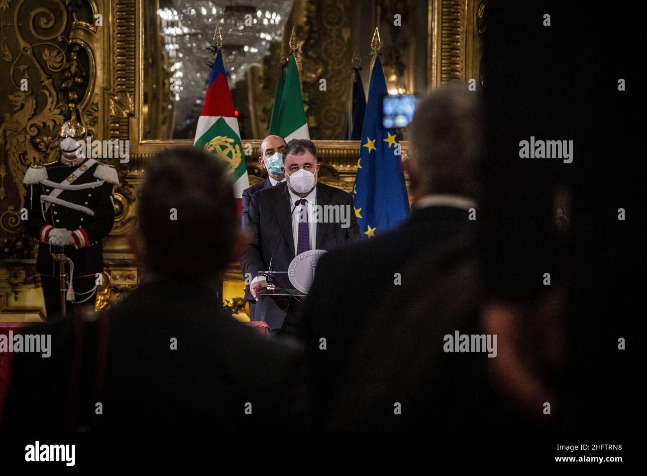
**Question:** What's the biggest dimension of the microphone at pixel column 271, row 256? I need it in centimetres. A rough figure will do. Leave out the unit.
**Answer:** 40

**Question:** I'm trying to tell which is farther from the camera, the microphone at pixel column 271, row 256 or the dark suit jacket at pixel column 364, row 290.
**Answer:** microphone

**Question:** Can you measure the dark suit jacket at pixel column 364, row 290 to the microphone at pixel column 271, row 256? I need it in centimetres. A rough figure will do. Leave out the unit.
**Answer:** 190

